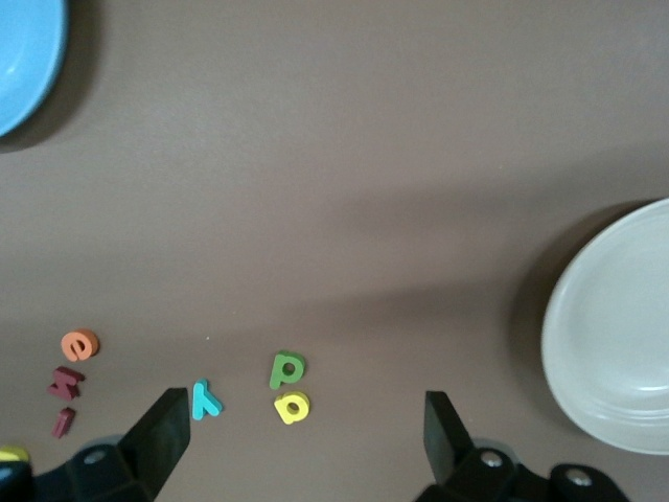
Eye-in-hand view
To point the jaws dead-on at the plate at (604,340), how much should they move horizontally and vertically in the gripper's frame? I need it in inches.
It's 8.5 in to the right and 0.9 in down in the gripper's frame.
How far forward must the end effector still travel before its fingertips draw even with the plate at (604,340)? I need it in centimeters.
About 13.9 cm along the axis.
